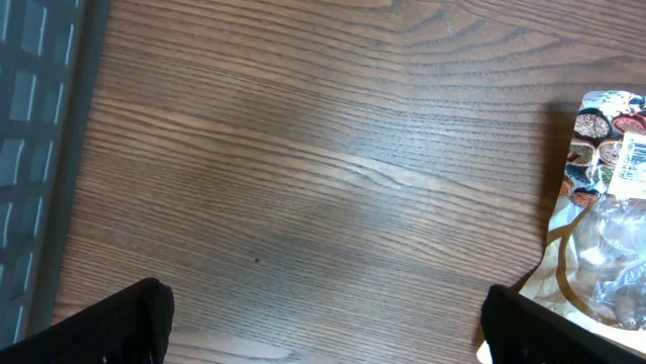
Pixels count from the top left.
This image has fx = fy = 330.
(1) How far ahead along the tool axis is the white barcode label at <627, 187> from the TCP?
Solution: Close to 112 mm.
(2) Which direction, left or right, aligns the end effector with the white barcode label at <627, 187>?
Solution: Should be right.
